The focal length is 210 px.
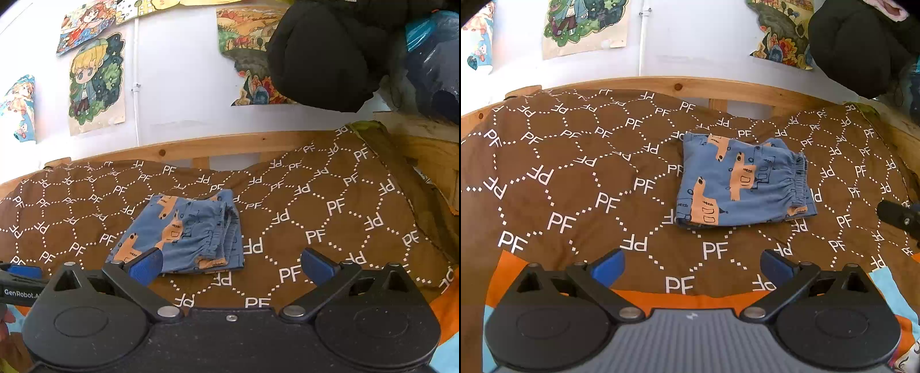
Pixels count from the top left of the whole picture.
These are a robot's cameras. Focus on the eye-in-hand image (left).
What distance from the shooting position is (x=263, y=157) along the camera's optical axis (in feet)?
1.95

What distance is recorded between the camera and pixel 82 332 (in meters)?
0.04

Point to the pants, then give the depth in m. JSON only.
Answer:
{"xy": [183, 232], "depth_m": 0.362}

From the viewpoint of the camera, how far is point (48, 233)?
0.32 meters

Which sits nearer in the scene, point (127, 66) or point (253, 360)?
point (253, 360)

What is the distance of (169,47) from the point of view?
556mm

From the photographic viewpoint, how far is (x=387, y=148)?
374mm

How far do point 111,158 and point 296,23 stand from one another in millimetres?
627

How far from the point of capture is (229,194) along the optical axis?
16.32 inches

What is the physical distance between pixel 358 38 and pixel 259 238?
0.43 m

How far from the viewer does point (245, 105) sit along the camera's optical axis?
24.34 inches

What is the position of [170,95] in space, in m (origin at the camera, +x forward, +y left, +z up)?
(0.607, 0.198, 0.328)

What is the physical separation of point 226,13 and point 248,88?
299 millimetres

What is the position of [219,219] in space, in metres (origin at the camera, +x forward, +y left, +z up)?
(0.339, 0.021, -0.032)

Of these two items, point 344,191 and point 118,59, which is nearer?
point 344,191

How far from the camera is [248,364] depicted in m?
0.04

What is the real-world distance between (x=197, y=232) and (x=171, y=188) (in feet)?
0.79

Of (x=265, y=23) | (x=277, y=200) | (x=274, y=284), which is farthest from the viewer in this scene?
(x=265, y=23)
